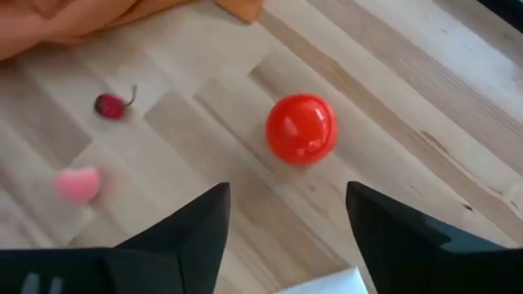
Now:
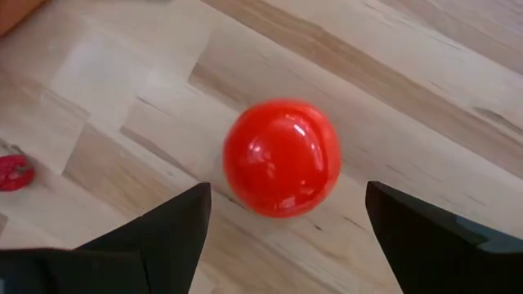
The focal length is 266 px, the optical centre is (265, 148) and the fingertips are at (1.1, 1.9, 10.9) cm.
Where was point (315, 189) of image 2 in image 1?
[316, 150]
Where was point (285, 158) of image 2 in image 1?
[306, 126]
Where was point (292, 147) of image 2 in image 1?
[311, 121]
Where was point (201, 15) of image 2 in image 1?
[265, 39]
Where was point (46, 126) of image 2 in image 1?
[141, 82]
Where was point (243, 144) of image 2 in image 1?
[282, 114]
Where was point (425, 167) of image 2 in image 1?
[386, 162]
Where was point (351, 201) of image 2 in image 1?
[336, 174]
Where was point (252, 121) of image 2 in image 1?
[289, 102]
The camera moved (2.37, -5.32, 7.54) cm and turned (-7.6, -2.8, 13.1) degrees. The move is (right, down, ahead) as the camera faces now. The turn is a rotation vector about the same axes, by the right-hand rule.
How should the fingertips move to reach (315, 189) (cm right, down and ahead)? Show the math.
In image 1: (316, 150)
Lens distortion: small
Corrected for the turn = (316, 150) rotated by (7.6, 2.8, -13.1) degrees = (325, 101)
Disparity in y = 101 − 189 = -88 px
Pixels from centre = 101 − 148 = -47 px
Depth = (focal length × move down − pixels from centre × move ahead) / disparity = (266 × (-5.32) − (-47) × 7.54) / (-88) = (-1415.12 − (-354.38)) / (-88) = -1060.74 / (-88) = 12.1 cm
Right of the camera = (x − centre x) × depth / focal length = (315 − 265) × 12.1 / 266 = 2.3 cm
Down from the camera = (y − centre y) × depth / focal length = (189 − 148) × 12.1 / 266 = 1.9 cm
Offset = (right, down, depth) − fingertips = (2.3, 1.9, 12.1) − (1.1, 1.9, 10.9) = (1.2, 0.0, 1.2) cm
Between the fingers? maybe
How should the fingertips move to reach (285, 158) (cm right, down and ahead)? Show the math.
In image 1: (306, 126)
Lens distortion: small
Corrected for the turn = (306, 126) rotated by (7.6, 2.8, -13.1) degrees = (310, 79)
Disparity in y = 79 − 158 = -79 px
Pixels from centre = 79 − 148 = -69 px
Depth = (focal length × move down − pixels from centre × move ahead) / disparity = (266 × (-5.32) − (-69) × 7.54) / (-79) = (-1415.12 − (-520.26)) / (-79) = -894.86 / (-79) = 11.3 cm
Right of the camera = (x − centre x) × depth / focal length = (285 − 265) × 11.3 / 266 = 0.8 cm
Down from the camera = (y − centre y) × depth / focal length = (158 − 148) × 11.3 / 266 = 0.4 cm
Offset = (right, down, depth) − fingertips = (0.8, 0.4, 11.3) − (1.1, 1.9, 10.9) = (-0.3, -1.5, 0.4) cm
Between the fingers? maybe
